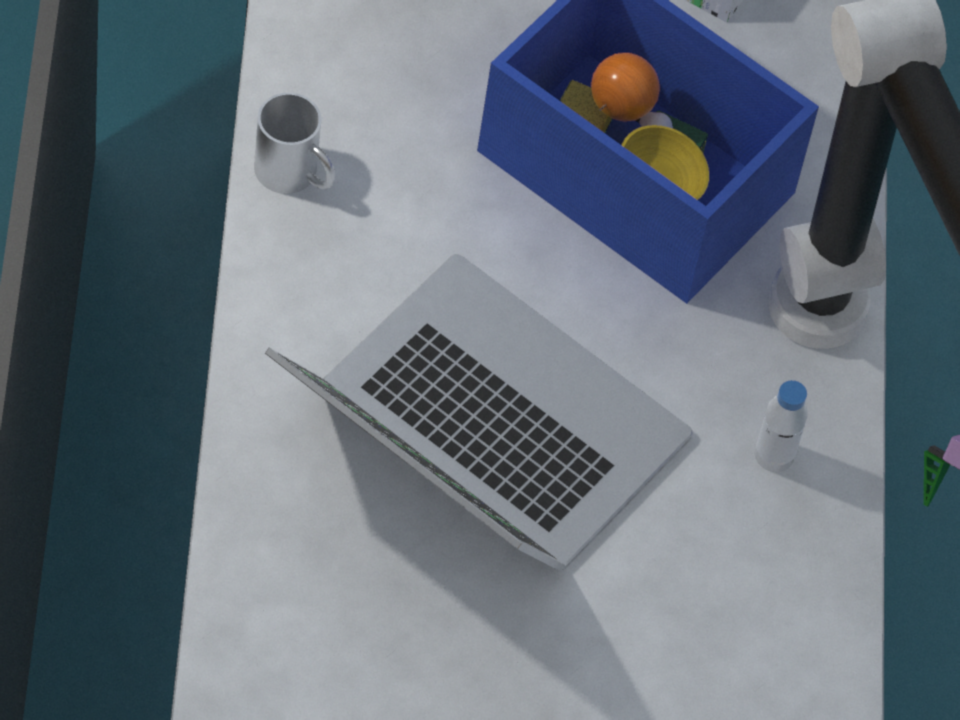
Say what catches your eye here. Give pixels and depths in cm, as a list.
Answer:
- laptop [502, 412]: 443.7 cm
- mug [290, 145]: 449.3 cm

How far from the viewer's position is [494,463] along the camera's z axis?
4401mm

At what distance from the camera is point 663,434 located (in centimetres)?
444.0

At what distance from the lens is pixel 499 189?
4602mm

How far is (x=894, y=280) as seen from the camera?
5.430 m

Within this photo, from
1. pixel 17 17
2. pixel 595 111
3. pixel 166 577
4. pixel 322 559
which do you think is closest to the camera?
pixel 322 559

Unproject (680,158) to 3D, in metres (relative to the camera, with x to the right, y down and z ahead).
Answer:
(0.223, -0.224, 4.583)

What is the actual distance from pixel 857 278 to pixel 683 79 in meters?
0.334

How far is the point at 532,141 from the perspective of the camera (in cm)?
453.3

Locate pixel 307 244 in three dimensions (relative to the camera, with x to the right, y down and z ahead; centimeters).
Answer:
(-19.0, -12.7, 454.1)

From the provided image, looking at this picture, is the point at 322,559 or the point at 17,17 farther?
the point at 17,17

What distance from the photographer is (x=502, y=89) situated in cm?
450.3

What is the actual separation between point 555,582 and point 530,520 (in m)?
0.073

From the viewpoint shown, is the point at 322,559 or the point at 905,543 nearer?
the point at 322,559

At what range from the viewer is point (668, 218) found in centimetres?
445.2

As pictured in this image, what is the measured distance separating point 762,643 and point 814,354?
0.367 metres

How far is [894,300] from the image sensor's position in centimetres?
541.4

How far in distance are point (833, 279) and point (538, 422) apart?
0.352m
